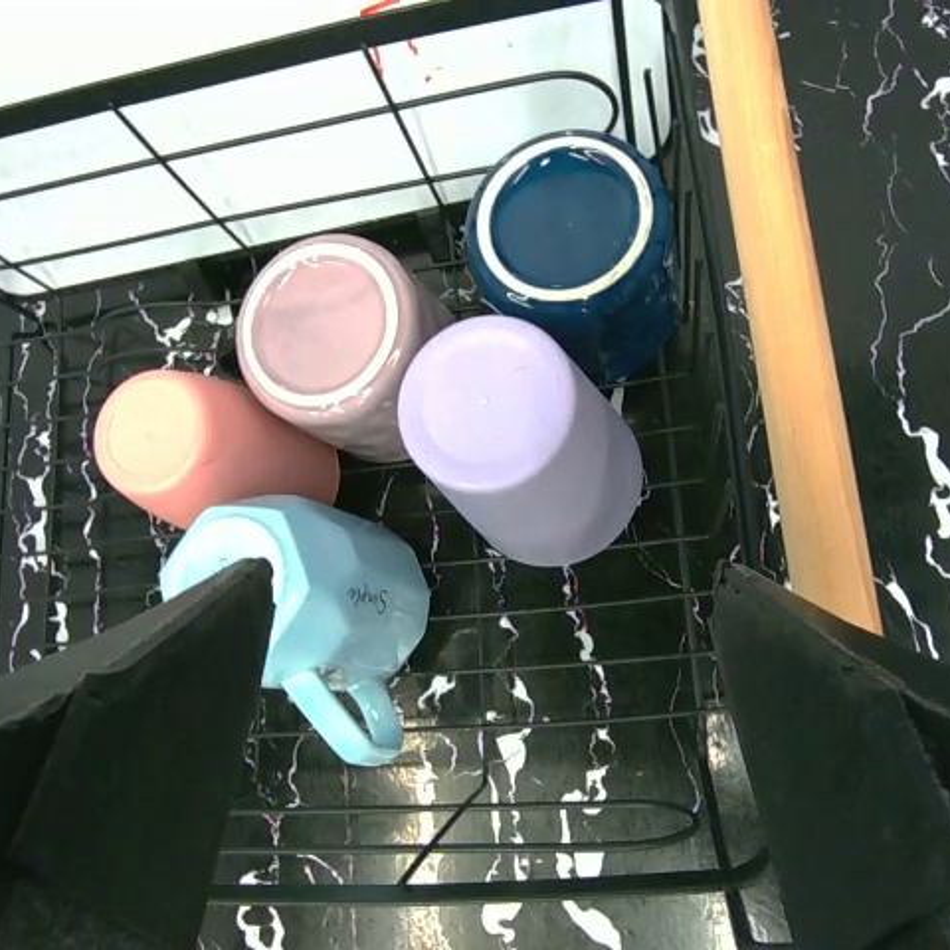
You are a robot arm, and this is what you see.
Does the mauve cup seen at (335, 321) show up to the right of the hand in the frame?
Answer:
no
relative to the light blue cup seen at (349, 588), is the mauve cup seen at (335, 321) down or up in the photo
Answer:
up
Is 0.05 m of forward travel too little to carry the fingertips to the point where they line up with the light blue cup seen at (349, 588)?
Answer:
yes
From the camera's perspective, does the hand sit right or left of the light blue cup seen at (349, 588)?
Answer:
right
